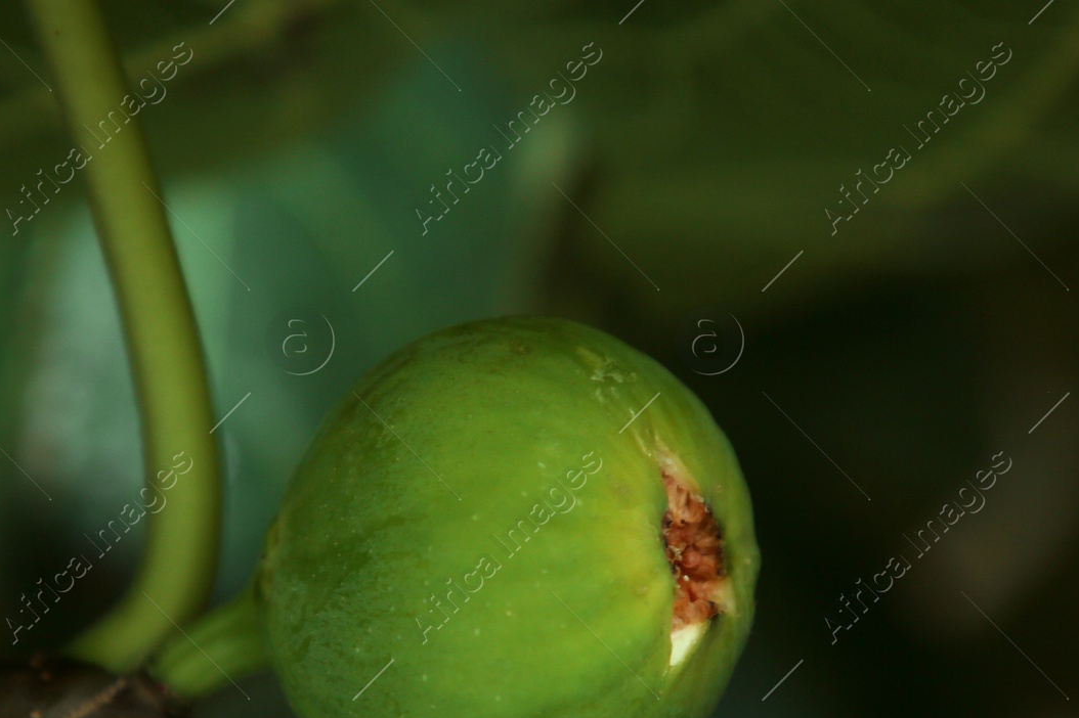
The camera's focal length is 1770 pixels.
* **object width the fig stem at 215,648:** 0.2 in.
* **physical length of the brown opening on fig at 692,551:** 0.5 in.
* **object length the fig stem at 215,648:** 0.4 in.
* **camera proximity the unripe fig at 509,578 vs the fig stem at 215,648:** The unripe fig.
